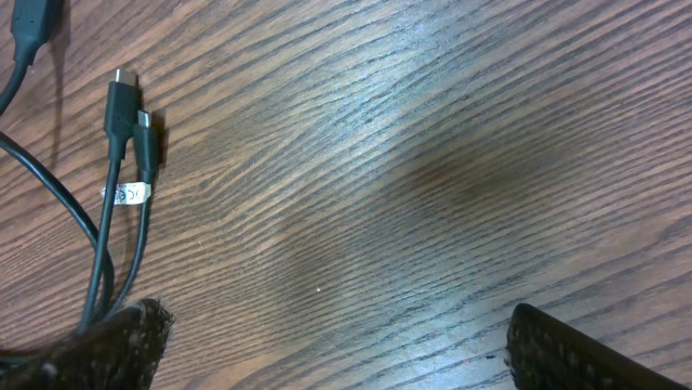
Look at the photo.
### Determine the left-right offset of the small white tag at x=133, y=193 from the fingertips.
It comes to 10.4 cm left.

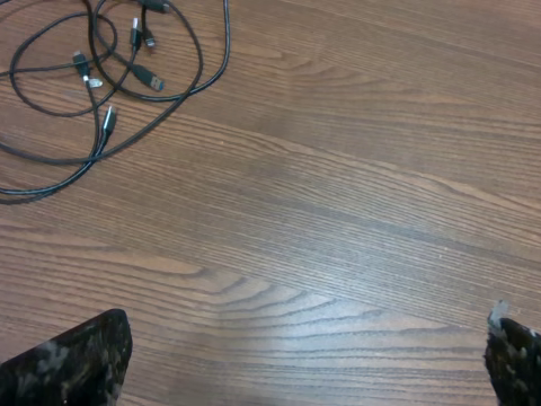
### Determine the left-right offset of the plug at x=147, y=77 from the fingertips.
It comes to 19.3 cm left.

